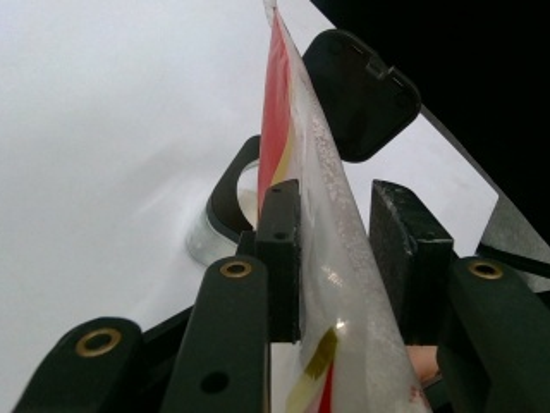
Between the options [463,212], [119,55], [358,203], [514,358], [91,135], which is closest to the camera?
[514,358]

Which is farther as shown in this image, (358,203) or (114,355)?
(358,203)

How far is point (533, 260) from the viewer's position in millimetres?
1207

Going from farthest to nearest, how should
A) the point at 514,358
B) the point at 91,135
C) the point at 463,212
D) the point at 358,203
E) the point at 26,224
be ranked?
the point at 463,212 > the point at 358,203 > the point at 91,135 > the point at 26,224 > the point at 514,358

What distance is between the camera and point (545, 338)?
0.055 meters

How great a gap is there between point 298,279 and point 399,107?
0.153m

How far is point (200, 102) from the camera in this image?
0.333 metres

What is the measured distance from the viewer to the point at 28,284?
238 millimetres

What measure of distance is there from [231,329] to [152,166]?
0.256 metres

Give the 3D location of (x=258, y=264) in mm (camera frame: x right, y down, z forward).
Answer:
(-3, 12, 78)

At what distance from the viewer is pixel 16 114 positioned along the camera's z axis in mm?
272

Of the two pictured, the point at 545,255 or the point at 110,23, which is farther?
the point at 545,255

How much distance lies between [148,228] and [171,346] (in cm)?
21.7

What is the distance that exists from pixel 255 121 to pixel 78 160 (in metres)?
0.150

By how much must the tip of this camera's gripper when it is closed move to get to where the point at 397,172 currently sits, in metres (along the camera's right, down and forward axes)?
(0.115, -0.038, 0.282)

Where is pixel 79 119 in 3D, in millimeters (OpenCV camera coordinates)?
(-145, -65, 288)

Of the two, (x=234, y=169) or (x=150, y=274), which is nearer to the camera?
(x=234, y=169)

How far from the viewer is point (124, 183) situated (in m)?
0.283

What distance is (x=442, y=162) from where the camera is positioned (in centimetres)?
42.4

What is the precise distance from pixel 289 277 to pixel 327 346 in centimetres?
1.6

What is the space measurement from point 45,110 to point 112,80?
56 millimetres

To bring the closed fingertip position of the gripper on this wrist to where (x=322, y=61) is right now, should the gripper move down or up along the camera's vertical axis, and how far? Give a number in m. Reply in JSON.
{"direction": "up", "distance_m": 0.082}

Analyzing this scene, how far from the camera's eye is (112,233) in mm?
267

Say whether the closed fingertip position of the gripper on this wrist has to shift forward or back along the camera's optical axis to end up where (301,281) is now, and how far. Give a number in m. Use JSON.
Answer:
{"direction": "back", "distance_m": 0.023}

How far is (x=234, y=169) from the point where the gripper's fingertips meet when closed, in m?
0.128

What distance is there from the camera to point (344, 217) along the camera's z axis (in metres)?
0.089

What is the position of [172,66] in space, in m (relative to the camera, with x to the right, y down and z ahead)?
(-0.090, -0.124, 0.335)
